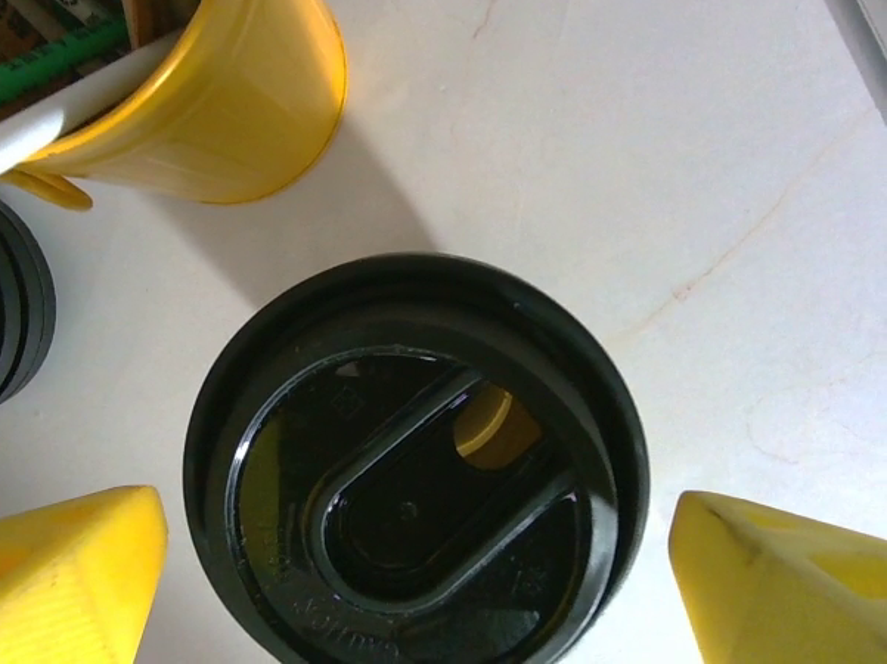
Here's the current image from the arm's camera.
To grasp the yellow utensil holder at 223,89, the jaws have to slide left.
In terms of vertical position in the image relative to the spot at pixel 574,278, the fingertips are further down.
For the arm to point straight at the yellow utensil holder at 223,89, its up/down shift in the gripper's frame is 5.9 centimetres up.
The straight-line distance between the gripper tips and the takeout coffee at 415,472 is 0.8 centimetres.
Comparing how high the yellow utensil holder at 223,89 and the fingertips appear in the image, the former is higher.
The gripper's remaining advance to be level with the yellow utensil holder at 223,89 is 6.2 centimetres.
